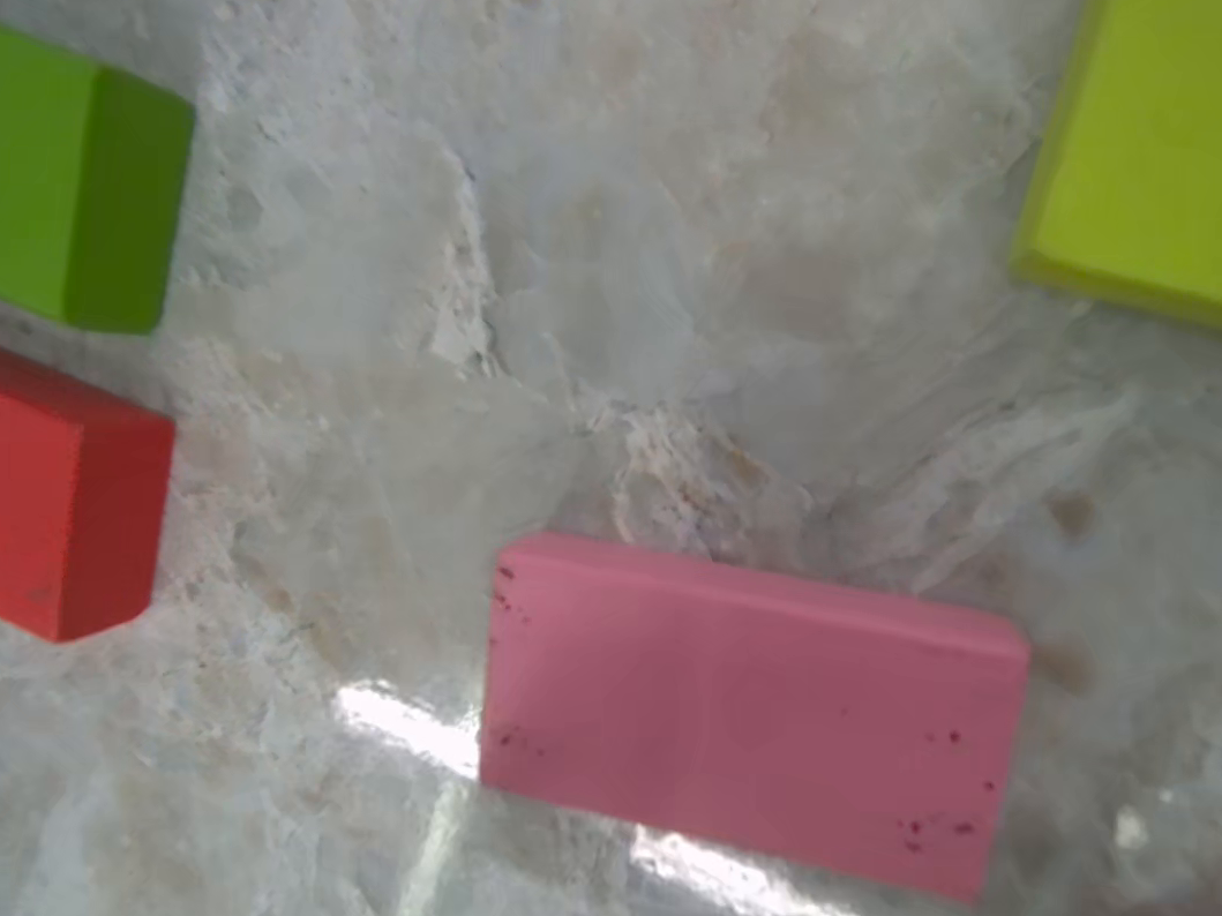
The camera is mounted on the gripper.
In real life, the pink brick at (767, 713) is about 0.063 m long.
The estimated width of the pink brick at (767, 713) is 0.032 m.
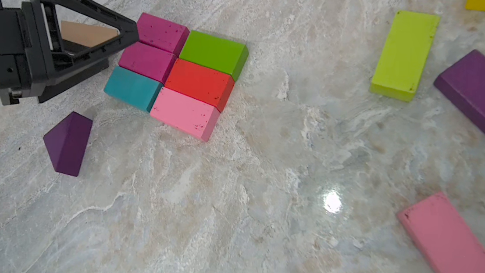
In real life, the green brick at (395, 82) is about 0.063 m long.
